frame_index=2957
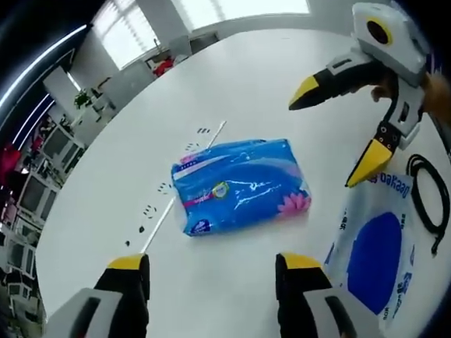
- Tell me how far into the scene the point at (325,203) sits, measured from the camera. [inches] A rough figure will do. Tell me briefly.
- About 6 inches.
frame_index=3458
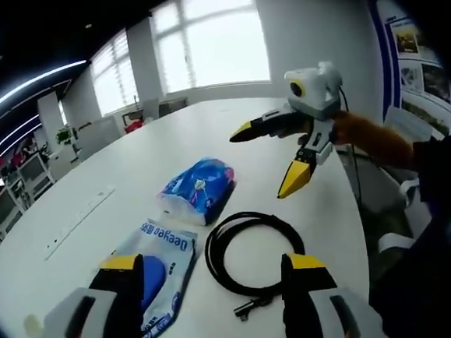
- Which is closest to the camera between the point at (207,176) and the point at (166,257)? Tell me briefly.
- The point at (166,257), I think.
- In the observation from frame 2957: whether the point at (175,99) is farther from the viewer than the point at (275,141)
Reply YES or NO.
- YES.
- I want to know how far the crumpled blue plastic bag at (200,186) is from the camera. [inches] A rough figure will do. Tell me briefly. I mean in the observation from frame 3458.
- Approximately 11 inches.
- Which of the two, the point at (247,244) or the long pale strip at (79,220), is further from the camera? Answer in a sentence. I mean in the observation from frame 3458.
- It's the long pale strip at (79,220).
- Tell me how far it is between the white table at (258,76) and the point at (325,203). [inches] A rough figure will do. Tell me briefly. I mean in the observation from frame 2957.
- About 15 inches.
